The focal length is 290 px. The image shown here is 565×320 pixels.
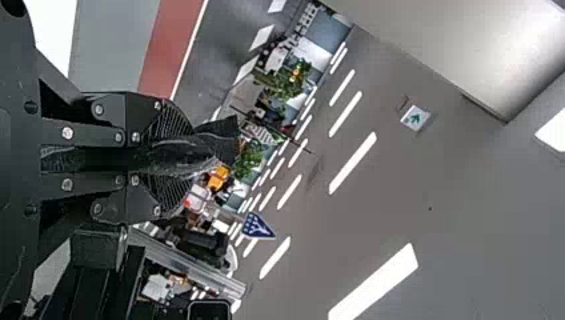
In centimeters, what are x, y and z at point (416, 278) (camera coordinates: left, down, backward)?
(-102.1, 91.2, -218.9)

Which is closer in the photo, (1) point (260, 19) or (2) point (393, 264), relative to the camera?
(2) point (393, 264)

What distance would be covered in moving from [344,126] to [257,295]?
156.96 inches

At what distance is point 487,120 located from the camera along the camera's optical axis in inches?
92.80

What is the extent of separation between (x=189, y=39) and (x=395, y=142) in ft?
9.022

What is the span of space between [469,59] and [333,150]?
167.63 inches

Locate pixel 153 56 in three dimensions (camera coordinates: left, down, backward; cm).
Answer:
(116.7, -92.6, -259.4)

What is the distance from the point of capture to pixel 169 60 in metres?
2.929

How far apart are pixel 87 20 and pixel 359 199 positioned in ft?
10.931

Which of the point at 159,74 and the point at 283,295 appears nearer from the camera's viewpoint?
the point at 159,74

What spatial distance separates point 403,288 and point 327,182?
3248 mm

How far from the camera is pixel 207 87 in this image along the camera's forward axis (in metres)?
4.793

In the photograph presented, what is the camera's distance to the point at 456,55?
6.485 ft

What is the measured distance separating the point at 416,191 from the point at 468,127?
0.729 m

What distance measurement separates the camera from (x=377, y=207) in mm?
3279

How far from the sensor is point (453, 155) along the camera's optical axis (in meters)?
2.515

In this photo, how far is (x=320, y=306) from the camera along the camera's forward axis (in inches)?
130.99

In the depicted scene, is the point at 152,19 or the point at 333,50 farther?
the point at 333,50

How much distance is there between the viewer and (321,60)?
44.682 feet

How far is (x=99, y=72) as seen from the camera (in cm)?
189.2

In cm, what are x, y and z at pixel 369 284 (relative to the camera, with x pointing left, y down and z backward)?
(-81.2, 117.8, -268.4)

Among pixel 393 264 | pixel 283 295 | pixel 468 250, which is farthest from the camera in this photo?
pixel 283 295

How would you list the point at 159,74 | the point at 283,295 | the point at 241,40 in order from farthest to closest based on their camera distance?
1. the point at 241,40
2. the point at 283,295
3. the point at 159,74
